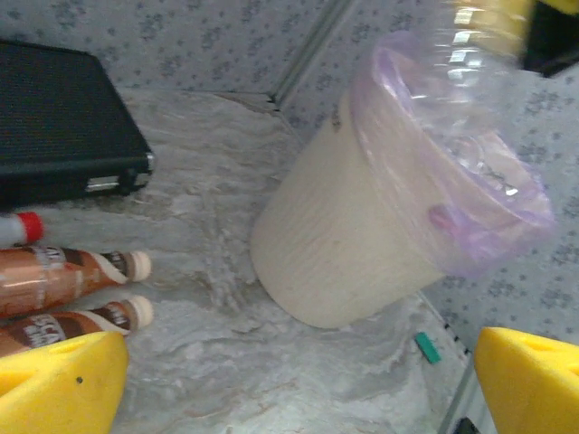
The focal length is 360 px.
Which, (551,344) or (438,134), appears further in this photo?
(438,134)

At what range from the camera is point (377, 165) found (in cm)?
31.8

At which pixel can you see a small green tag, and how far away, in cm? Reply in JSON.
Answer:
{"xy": [427, 347], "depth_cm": 59.7}

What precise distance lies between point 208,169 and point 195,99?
0.18 m

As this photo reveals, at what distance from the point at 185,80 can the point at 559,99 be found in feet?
2.12

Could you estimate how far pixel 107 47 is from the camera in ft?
1.72

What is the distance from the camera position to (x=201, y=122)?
24.93 inches

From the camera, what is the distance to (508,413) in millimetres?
80

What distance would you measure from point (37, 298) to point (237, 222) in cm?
28.1

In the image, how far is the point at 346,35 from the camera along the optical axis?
76.1cm

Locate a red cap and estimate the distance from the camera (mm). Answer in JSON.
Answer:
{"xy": [27, 225], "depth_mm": 337}

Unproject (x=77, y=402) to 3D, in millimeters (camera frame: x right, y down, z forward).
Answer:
(-46, 39, 74)

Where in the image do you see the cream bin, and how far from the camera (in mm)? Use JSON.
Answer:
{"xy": [361, 253], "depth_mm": 372}

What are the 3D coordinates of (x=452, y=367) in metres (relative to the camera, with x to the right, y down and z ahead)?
(0.280, 0.264, 0.620)

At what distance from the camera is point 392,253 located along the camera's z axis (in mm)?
355

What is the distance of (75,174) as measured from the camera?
371mm

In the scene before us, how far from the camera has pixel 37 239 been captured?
34.9cm

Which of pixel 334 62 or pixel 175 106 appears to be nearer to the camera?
pixel 175 106

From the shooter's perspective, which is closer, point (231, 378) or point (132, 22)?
point (231, 378)

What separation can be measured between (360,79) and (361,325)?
1.224 feet
